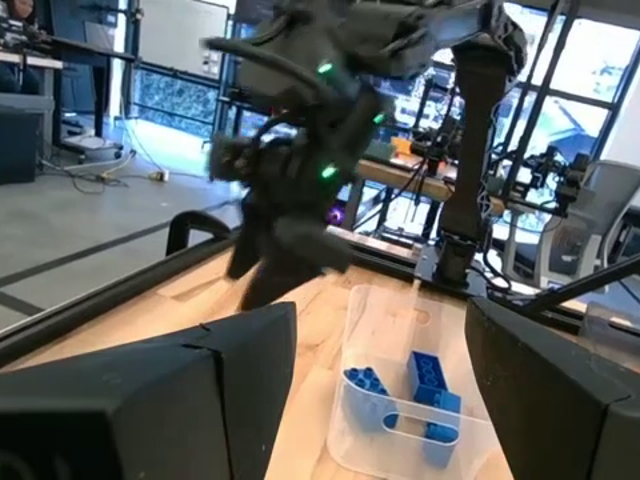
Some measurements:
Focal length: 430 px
- which one closer to camera, point [192, 55] or point [635, 50]?
= point [635, 50]
- Order point [606, 415] and point [567, 92] by distance to the camera: which is closest?
= point [606, 415]
- Straight-line distance, point [606, 415] to point [222, 102] (m)? A rough figure will do.
= 4.5
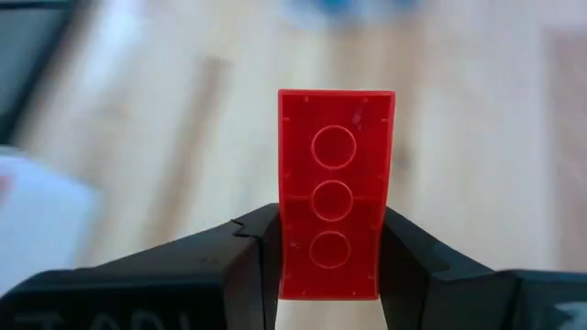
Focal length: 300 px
- which one closer to camera, point [303, 167] or point [417, 278]?
= point [417, 278]
- Order point [399, 217] and point [483, 130] by distance to the camera: which is closest?
= point [399, 217]
- Straight-line distance, point [303, 167] to point [119, 126] (m)? A rough figure will do.
= 0.3
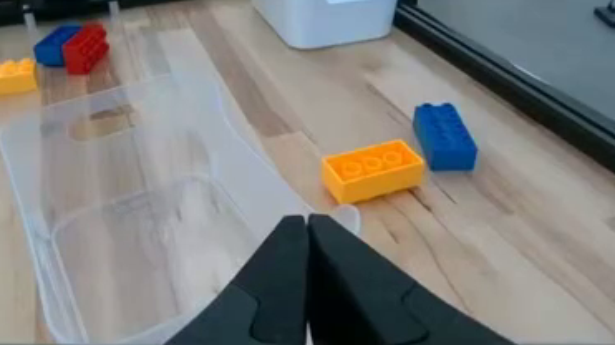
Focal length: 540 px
- which one closer to camera, point [96, 304] or point [529, 50]?
= point [96, 304]
- Order point [154, 98] and point [92, 174] by distance to the camera: which is closest?
= point [92, 174]
- Straight-line distance, point [529, 50] to point [92, 174] (m)? A rough figure will do.
= 2.7
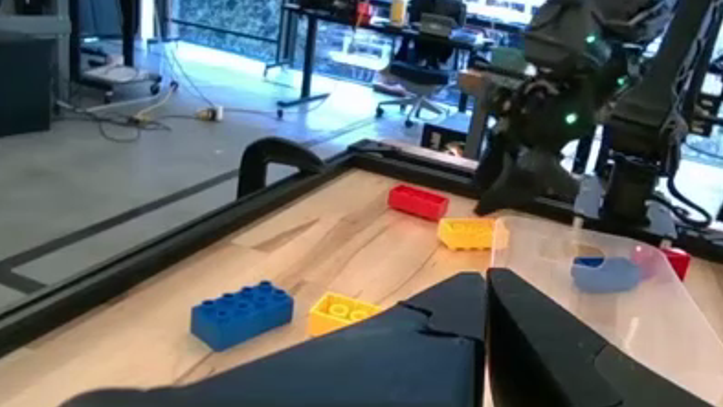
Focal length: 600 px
- which one closer to camera, point [239, 35] or point [544, 63]?
= point [544, 63]
- Order point [125, 290] and point [4, 92] by distance to the camera: which is closest?
= point [125, 290]
- Straight-line distance, point [239, 35] to point [213, 270] (m)? A rough figure will do.
= 4.6
